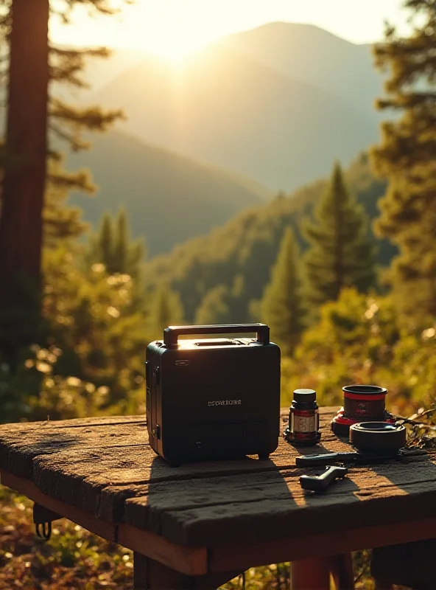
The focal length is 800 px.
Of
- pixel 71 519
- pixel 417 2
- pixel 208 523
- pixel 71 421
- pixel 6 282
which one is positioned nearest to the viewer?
pixel 208 523

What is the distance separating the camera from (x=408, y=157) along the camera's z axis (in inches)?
640

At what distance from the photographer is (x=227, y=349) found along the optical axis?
311 cm

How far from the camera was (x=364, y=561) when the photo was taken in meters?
4.69

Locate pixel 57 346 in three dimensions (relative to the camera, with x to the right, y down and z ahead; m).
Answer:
(-2.30, 0.73, 11.43)

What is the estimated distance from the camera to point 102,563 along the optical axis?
17.0ft

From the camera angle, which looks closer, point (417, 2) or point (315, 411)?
point (315, 411)

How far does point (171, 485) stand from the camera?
2836mm

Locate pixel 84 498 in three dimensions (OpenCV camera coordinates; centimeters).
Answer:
(-48, 72, 285)

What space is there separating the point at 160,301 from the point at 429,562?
74754 mm

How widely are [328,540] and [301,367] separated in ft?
42.6

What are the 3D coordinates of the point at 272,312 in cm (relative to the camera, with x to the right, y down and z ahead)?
(410, 131, 6053)

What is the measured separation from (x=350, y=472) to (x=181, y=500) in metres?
0.77

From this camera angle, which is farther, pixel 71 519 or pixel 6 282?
pixel 6 282

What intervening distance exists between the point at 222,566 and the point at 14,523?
3602 millimetres

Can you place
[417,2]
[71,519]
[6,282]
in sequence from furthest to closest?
[417,2], [6,282], [71,519]

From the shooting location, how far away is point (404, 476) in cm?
299

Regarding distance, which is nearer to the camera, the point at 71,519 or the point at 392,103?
the point at 71,519

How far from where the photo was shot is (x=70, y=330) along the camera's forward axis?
469 inches

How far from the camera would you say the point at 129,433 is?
3807 mm

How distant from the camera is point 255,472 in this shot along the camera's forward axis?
3047mm

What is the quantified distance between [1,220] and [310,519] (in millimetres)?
10087

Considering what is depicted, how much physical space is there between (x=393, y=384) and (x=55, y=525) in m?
5.69
